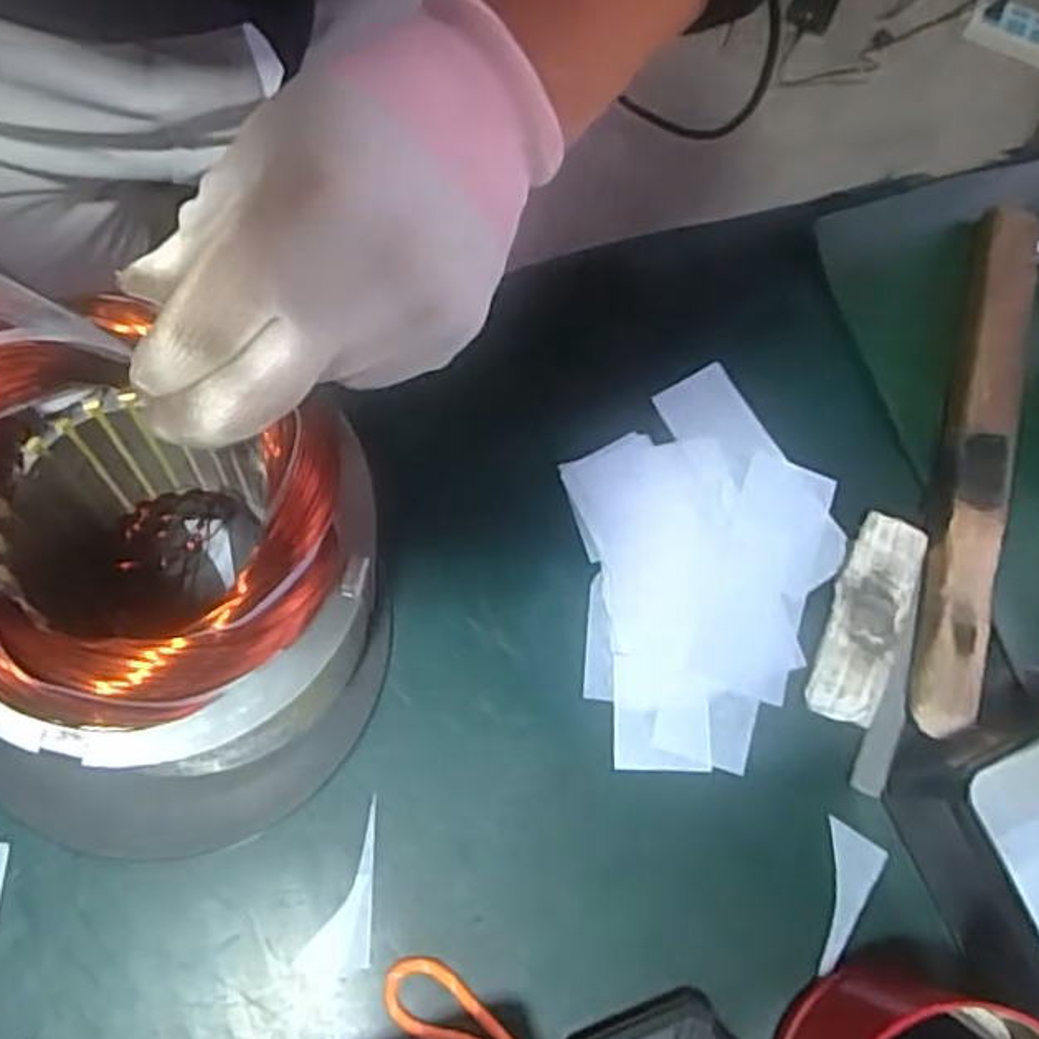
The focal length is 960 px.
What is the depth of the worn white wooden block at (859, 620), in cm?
44.9
